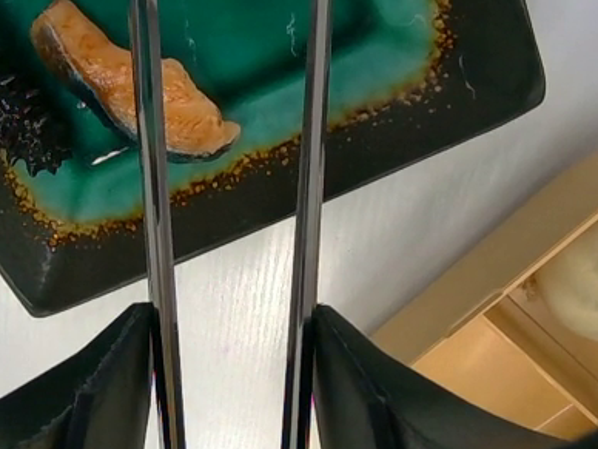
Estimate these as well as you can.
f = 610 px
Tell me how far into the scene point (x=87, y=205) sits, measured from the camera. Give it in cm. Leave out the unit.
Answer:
22.2
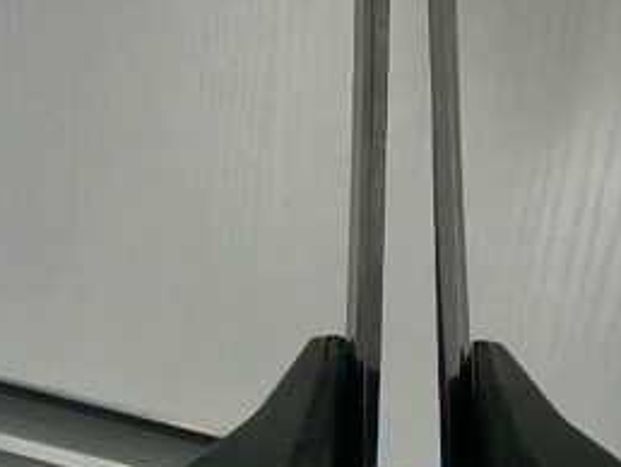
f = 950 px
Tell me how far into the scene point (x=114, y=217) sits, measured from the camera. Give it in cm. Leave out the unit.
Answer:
33.4
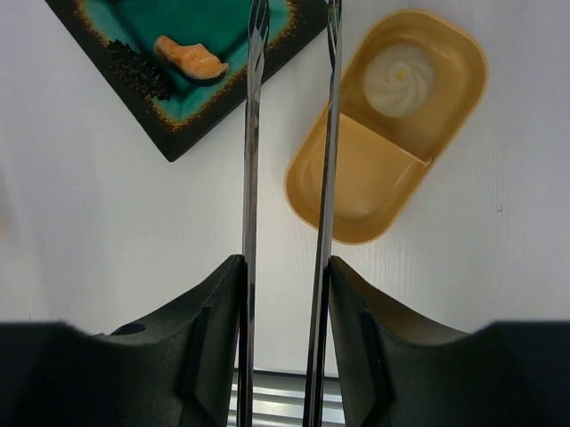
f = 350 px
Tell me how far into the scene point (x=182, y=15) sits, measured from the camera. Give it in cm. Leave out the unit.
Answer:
32.4
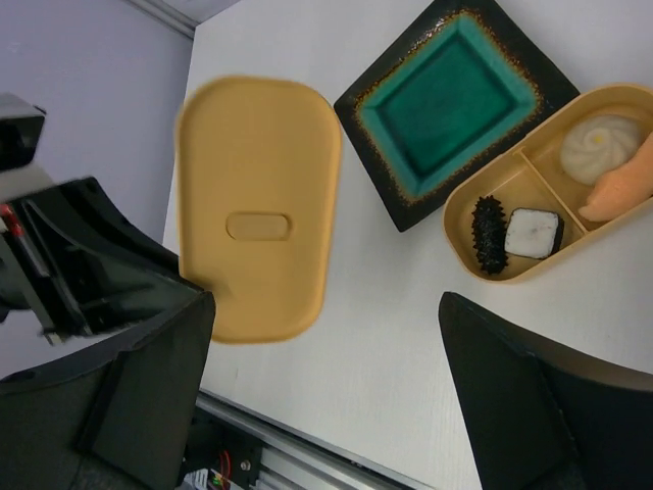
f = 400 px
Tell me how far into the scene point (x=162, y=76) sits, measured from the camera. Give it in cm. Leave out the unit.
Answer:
83.5
